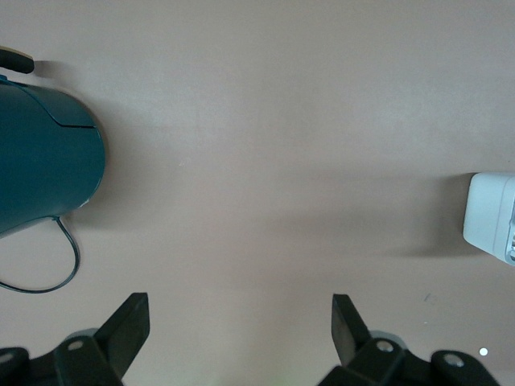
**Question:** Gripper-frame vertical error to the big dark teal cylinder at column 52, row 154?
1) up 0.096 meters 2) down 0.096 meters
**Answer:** 1

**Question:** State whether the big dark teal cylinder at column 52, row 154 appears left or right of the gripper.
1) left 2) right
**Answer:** 1

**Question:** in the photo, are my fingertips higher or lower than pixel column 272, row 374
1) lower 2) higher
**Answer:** 2

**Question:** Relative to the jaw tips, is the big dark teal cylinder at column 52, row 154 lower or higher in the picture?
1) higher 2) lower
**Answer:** 1

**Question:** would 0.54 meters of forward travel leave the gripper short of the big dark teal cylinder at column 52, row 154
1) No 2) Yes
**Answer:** 1

